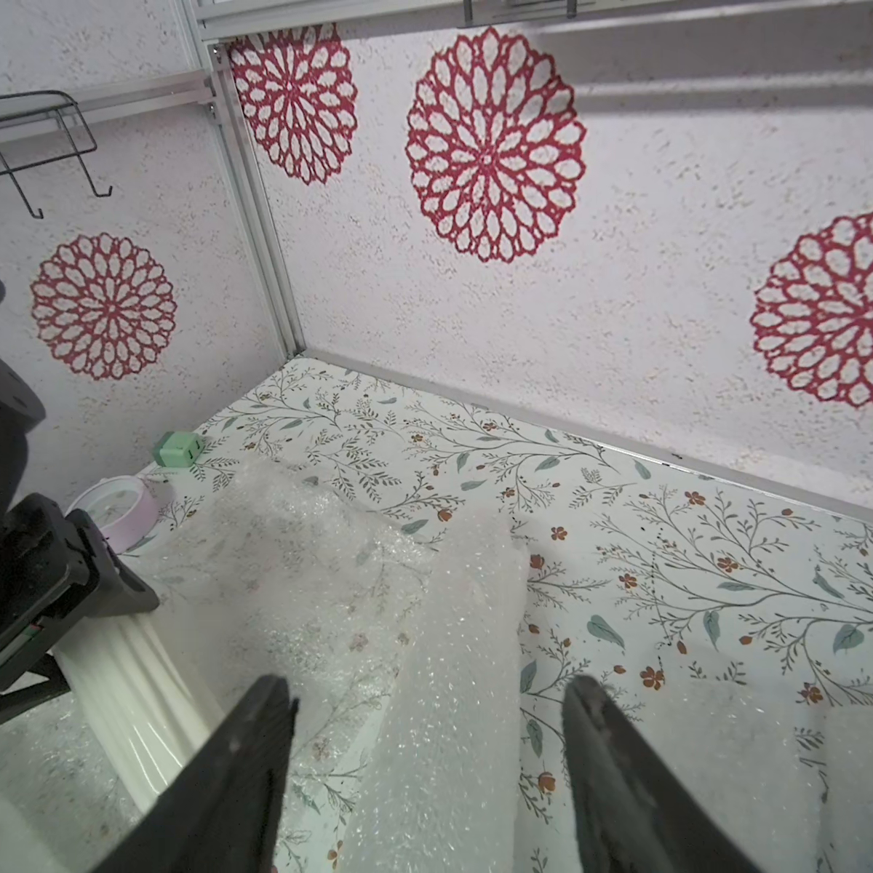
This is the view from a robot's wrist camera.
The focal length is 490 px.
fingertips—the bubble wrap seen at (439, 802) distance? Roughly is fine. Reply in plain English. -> 22 cm in a straight line.
